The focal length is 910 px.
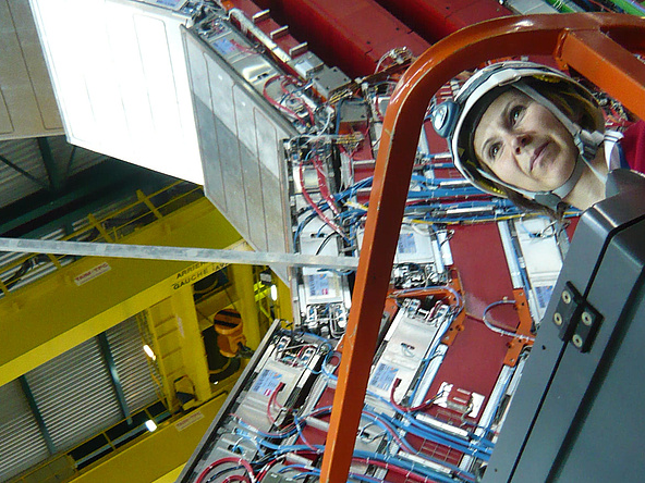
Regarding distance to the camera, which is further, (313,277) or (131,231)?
(131,231)

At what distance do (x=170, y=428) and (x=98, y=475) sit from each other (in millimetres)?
1436

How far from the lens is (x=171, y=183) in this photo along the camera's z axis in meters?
14.6

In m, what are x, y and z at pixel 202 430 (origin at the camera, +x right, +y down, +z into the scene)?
(-2.08, 3.27, 15.66)

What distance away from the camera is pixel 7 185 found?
46.0 feet

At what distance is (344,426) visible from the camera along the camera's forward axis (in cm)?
374

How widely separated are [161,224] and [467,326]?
7.87m

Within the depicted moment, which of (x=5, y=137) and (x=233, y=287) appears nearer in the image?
(x=5, y=137)

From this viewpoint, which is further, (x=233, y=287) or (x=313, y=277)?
(x=233, y=287)

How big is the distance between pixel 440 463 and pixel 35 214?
1041cm

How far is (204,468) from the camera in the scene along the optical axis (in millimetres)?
5769

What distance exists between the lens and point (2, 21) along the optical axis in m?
9.40

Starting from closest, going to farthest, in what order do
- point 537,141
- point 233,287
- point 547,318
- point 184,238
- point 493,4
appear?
1. point 547,318
2. point 537,141
3. point 493,4
4. point 184,238
5. point 233,287

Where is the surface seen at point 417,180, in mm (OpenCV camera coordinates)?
(717, -463, 6846)

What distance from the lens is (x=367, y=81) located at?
7452 millimetres

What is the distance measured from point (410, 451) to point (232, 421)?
1.26 meters

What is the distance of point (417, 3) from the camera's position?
834 centimetres

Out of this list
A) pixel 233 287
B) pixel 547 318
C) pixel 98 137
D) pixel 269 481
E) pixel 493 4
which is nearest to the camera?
pixel 547 318

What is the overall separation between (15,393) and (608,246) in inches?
563

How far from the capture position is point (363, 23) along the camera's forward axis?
8.01m

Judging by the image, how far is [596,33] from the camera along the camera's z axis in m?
2.62

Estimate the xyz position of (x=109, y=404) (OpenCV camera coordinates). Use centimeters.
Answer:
(-391, 299, 1659)

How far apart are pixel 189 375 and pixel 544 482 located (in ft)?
45.7
